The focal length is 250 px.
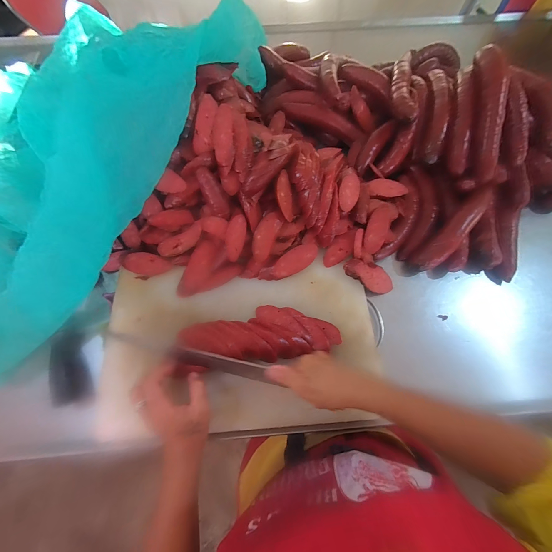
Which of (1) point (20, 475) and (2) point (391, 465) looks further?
(1) point (20, 475)

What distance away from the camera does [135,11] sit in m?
1.617

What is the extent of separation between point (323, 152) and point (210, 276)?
322 millimetres

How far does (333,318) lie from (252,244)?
0.190m

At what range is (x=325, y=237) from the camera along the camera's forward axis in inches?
17.60

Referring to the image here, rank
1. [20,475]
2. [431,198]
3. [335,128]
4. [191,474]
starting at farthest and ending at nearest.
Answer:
[20,475]
[335,128]
[431,198]
[191,474]

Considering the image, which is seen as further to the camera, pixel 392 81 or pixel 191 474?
pixel 392 81

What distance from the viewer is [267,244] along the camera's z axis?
43.2 centimetres

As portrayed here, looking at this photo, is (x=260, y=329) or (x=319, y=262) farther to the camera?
(x=319, y=262)

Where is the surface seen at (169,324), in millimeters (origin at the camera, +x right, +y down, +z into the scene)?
(-178, 82, 421)

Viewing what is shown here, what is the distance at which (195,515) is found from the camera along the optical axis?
30.6 cm

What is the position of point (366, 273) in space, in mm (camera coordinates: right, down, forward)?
(159, -4, 444)

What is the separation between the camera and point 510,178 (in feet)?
1.598

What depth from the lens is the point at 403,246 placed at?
0.498m

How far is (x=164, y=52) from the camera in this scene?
38.3cm

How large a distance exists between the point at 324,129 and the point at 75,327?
0.653m

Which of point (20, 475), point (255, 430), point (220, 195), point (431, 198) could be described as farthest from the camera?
point (20, 475)

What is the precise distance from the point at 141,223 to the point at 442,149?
1.972 feet

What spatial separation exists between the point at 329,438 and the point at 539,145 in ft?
2.176

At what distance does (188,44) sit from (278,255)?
0.356 m

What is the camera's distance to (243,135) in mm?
421

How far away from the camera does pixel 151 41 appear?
395mm

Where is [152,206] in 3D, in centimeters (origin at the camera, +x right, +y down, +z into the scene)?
(-21.7, -12.2, 44.3)
